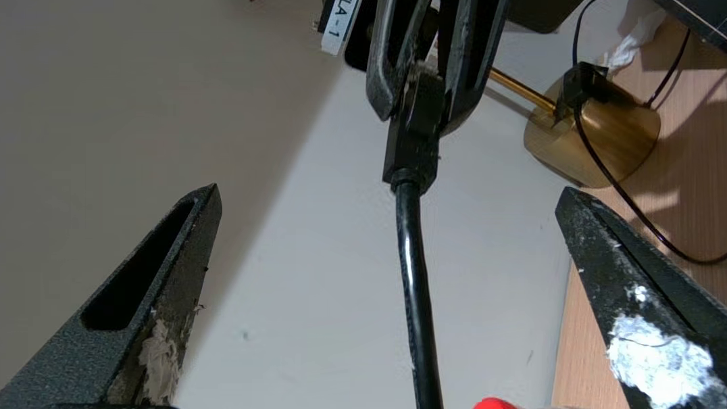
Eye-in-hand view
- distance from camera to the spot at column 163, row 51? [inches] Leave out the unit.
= 19.4
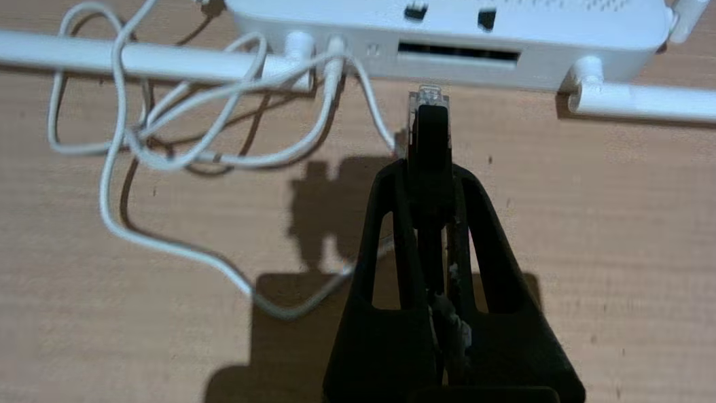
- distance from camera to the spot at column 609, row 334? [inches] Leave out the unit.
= 6.8
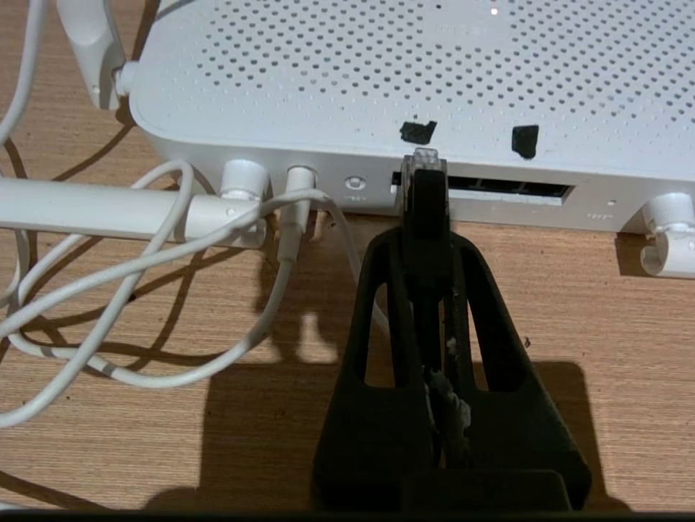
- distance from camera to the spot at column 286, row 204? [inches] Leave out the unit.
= 5.2
